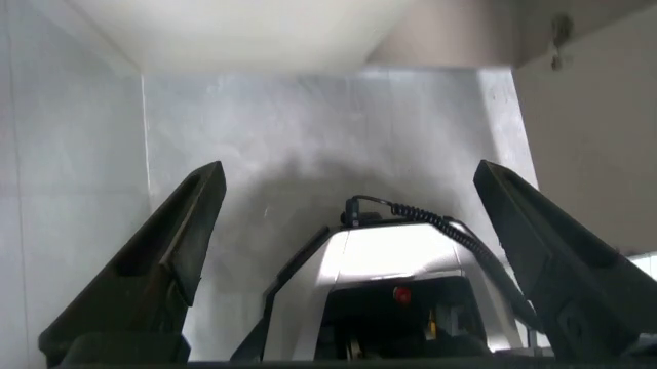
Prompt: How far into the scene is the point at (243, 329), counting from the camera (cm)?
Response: Around 76.6 centimetres.

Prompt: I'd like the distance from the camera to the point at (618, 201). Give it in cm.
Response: Depth: 59.2 centimetres.

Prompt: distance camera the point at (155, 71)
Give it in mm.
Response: Estimated at 647 millimetres.

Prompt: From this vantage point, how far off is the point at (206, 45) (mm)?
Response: Estimated at 516 millimetres.

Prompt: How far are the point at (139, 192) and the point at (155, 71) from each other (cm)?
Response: Somewhere around 23.8 centimetres.

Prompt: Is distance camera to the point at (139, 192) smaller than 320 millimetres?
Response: no

